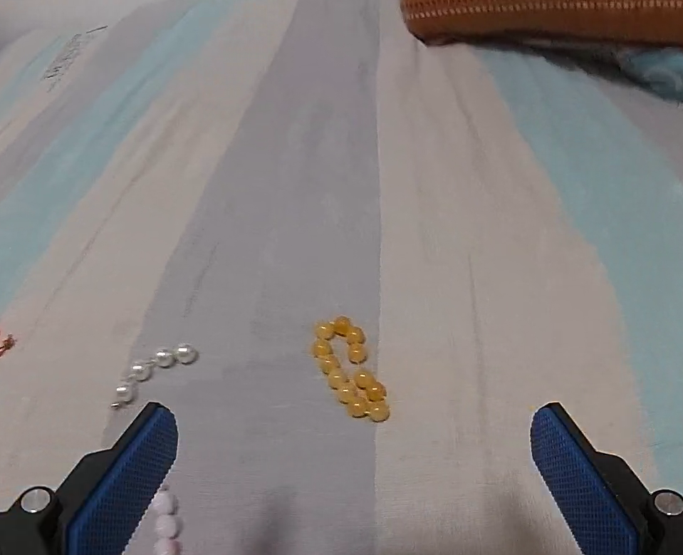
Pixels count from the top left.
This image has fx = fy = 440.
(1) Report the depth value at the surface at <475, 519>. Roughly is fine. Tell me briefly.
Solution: The surface at <475, 519> appears at a camera distance of 0.17m.
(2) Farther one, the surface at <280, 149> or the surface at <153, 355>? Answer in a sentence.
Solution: Of the surface at <280, 149> and the surface at <153, 355>, the one sitting further away is the surface at <280, 149>.
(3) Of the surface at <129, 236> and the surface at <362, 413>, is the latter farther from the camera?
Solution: no
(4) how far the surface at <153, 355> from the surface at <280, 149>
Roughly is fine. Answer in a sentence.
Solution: A string stretched from the surface at <153, 355> to the surface at <280, 149> would measure 0.23m.
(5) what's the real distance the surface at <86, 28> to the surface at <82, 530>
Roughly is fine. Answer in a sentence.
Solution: The distance of the surface at <86, 28> from the surface at <82, 530> is about 1.17m.
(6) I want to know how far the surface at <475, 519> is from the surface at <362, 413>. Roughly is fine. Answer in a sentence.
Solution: The 3D distance between the surface at <475, 519> and the surface at <362, 413> comes to 0.08m.
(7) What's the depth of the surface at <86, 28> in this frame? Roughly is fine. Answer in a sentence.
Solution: Seen from the camera, the surface at <86, 28> lies at a depth of 0.82m.
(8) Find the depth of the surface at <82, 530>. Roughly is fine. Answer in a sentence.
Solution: In this image, the depth of the surface at <82, 530> is roughly 0.06m.
